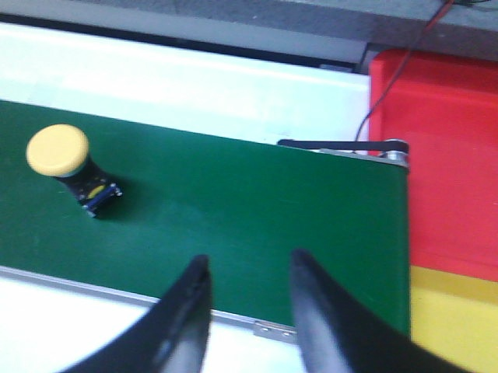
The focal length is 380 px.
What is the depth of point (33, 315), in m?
0.339
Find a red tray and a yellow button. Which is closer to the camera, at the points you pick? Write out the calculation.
Red tray: at (440, 108), depth ≈ 44.8 cm
Yellow button: at (57, 149), depth ≈ 24.8 cm
Depths: 24.8 < 44.8
Closer: yellow button
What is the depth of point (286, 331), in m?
0.275
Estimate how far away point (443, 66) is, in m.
0.436
